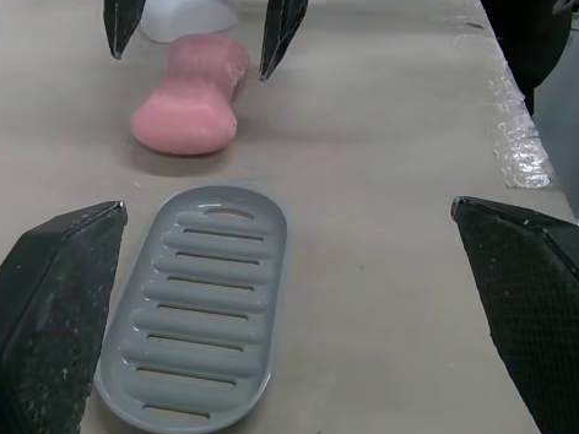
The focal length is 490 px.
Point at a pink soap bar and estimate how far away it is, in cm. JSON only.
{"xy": [187, 117], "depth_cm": 21.2}
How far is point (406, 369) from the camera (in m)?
0.15
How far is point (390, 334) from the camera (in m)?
0.16
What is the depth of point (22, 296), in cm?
6.2
